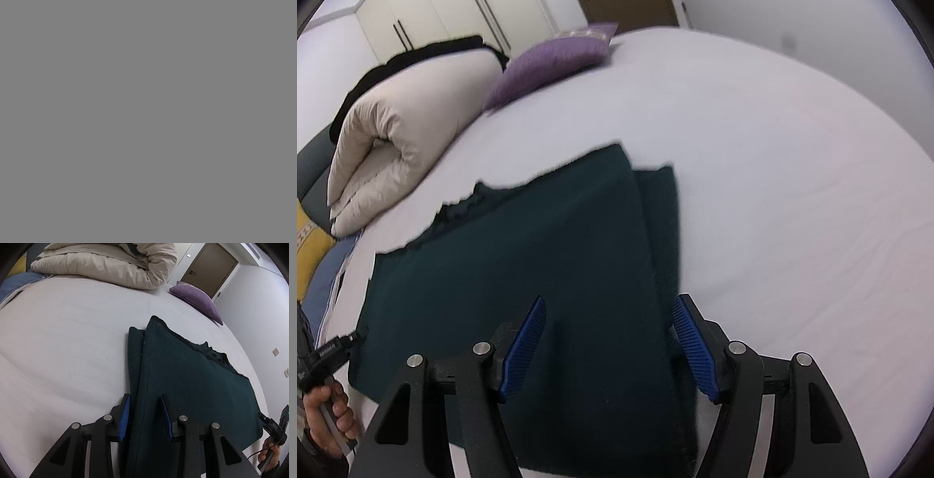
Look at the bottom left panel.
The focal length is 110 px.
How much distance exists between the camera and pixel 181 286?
556 millimetres

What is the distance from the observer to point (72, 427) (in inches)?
2.41

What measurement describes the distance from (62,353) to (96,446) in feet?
0.454

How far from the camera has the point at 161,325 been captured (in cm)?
21.1

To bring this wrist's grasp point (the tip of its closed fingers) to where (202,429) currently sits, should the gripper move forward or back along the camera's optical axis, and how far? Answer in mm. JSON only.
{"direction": "back", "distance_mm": 65}

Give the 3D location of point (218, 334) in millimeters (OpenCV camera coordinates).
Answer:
(403, -184, 487)

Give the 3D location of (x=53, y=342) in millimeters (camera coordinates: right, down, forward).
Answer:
(-144, -41, 129)

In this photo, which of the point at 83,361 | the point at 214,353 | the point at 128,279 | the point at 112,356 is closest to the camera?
the point at 83,361

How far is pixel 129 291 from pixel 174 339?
0.287 metres

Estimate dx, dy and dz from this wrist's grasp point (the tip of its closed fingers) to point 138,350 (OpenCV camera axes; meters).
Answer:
(-0.009, -0.061, 0.029)

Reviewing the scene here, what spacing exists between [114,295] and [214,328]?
540 millimetres

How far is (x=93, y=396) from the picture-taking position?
0.388 feet

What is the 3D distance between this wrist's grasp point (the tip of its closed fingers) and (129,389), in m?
0.024

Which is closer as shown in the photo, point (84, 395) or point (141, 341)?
point (84, 395)

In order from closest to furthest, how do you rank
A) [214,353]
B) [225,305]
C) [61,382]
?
1. [61,382]
2. [214,353]
3. [225,305]

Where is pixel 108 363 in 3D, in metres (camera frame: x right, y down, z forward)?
(-0.051, -0.008, 0.151)

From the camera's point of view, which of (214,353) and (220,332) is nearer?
(214,353)

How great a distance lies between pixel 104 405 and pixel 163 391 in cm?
7.6

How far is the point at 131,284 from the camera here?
0.342 metres

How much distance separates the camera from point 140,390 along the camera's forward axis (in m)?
0.126

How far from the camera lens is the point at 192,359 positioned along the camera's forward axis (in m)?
0.205

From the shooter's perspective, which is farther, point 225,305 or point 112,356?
point 225,305

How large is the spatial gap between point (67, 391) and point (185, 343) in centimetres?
23.4

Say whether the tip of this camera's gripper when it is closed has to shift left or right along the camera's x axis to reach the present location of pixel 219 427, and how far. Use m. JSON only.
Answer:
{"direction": "right", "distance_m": 0.057}

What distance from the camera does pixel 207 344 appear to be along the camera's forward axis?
28.4 cm

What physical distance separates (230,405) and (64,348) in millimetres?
341

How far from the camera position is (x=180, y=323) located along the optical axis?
1.056 feet
